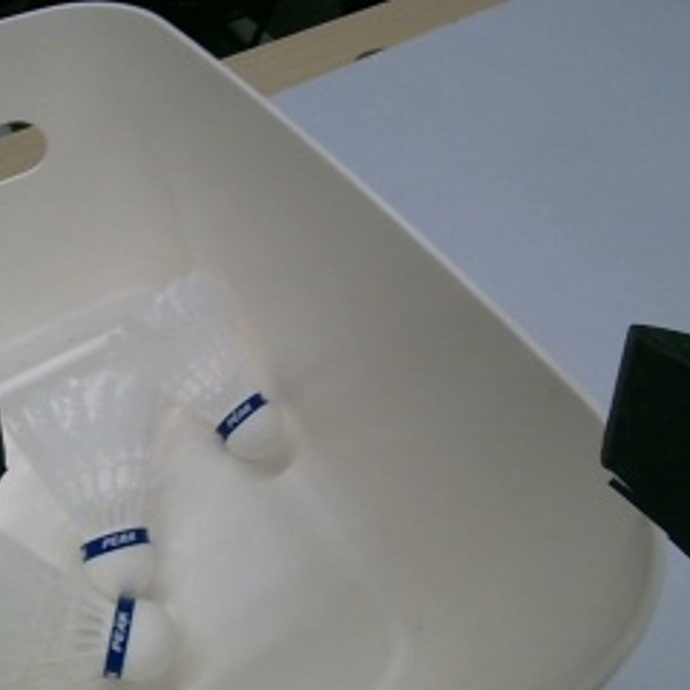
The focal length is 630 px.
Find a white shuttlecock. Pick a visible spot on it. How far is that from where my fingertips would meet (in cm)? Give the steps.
Where the fingertips would meet: pixel (314, 356), depth ≈ 11.2 cm
White shuttlecock: pixel (211, 380), depth ≈ 28.8 cm
Ahead = object depth − fingertip depth = 28.8 − 11.2 = 17.6 cm
Right of the fingertips ≈ -3.2 cm
Down from the fingertips ≈ 1.4 cm
Straight-line distance = √(ahead² + right² + down²) = √(17.6² + (-3.2)² + 1.4²) = 17.9 cm
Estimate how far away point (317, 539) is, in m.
0.255
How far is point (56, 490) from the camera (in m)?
0.271
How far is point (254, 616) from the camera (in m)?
0.239
